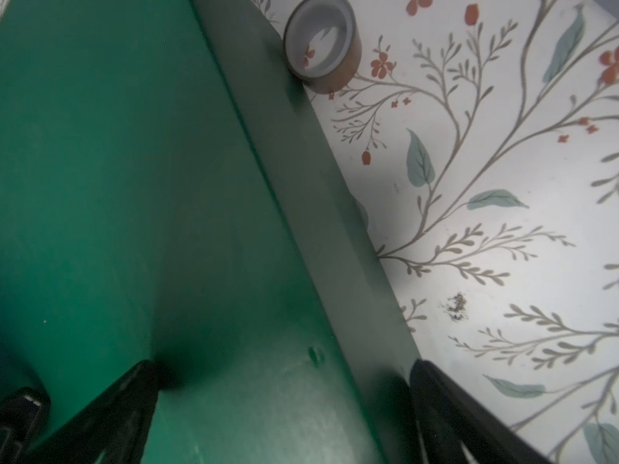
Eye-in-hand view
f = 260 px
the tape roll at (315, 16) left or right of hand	Right.
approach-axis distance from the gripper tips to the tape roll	0.134m.
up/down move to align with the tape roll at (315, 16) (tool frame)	0.125m up.
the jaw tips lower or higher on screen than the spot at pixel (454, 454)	Higher.
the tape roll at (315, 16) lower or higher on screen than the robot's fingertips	Higher.
